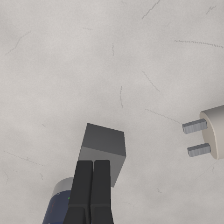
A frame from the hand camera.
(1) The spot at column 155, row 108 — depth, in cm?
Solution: 14.6 centimeters
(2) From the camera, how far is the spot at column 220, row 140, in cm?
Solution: 12.8 centimeters
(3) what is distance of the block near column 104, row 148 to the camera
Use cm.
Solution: 13.0 centimeters
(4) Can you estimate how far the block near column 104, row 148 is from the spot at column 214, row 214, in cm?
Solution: 15.4 centimeters
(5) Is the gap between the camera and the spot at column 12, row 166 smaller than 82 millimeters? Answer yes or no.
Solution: no
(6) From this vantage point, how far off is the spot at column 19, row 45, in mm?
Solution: 125 millimeters
